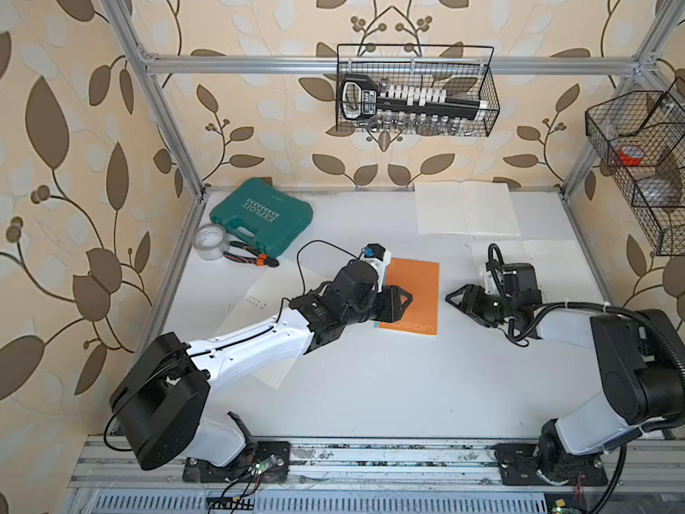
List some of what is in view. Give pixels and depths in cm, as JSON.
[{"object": "orange black pliers", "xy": [260, 260], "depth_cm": 105.3}, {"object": "clear tape roll", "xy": [211, 241], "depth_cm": 110.3}, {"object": "green plastic tool case", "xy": [255, 214], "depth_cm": 110.6}]
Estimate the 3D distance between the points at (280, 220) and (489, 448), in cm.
74.2
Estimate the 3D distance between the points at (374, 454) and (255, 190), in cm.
78.9
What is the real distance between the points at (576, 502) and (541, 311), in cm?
38.0
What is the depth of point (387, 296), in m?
0.724
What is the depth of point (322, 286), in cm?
66.0
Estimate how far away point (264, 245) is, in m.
1.039
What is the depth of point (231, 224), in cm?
110.3
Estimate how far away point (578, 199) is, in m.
1.233
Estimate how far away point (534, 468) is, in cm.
74.0
